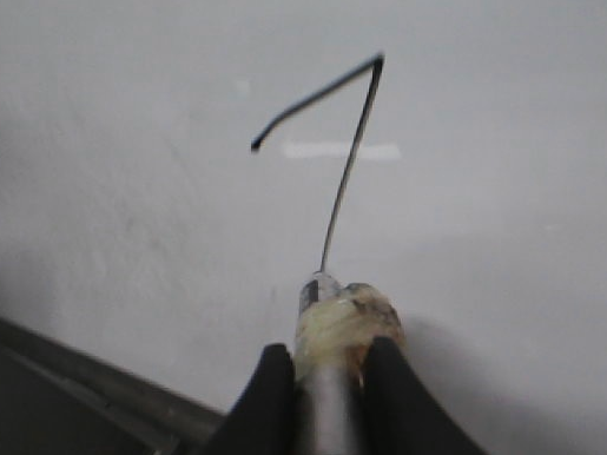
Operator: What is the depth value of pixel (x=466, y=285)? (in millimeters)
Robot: Estimated at 179 mm.
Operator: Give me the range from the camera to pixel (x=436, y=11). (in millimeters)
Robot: 170 mm from the camera.
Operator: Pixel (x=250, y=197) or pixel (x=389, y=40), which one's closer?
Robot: Pixel (x=389, y=40) is the nearer one.
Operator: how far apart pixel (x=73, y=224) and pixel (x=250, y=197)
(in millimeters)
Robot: About 138 mm apart.
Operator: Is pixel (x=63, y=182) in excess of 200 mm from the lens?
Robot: Yes
